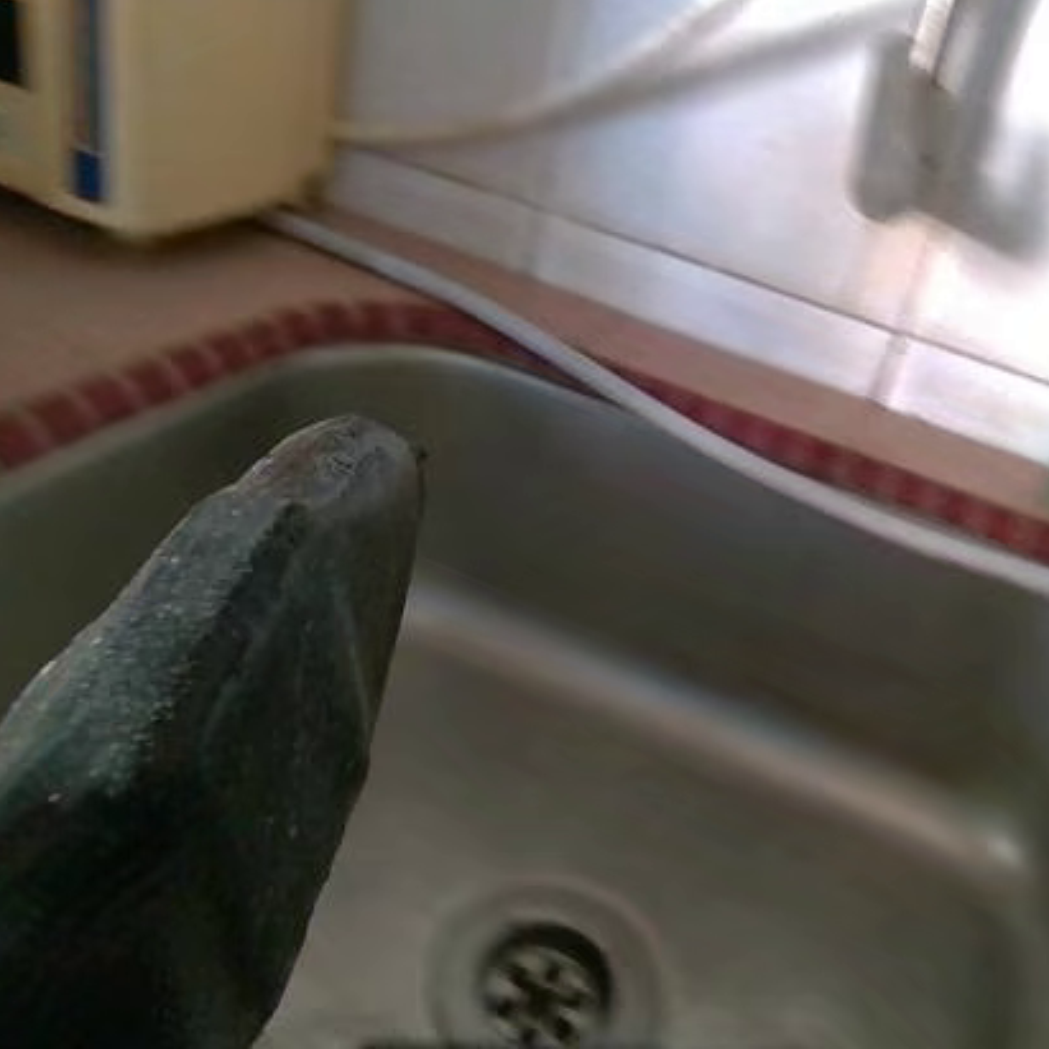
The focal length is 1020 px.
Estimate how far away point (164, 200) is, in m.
0.409
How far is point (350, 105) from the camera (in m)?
0.530
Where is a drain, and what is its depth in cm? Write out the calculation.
Pixel: (529, 989)
Opposite edges: (478, 985), (611, 985)
Size in the image = 611 - 478 = 133 px
Real size ≈ 4.9 cm
Depth = focal length * real size / size in the image = 1020 * 4.9 / 133 = 37.6 cm
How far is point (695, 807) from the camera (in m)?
0.449
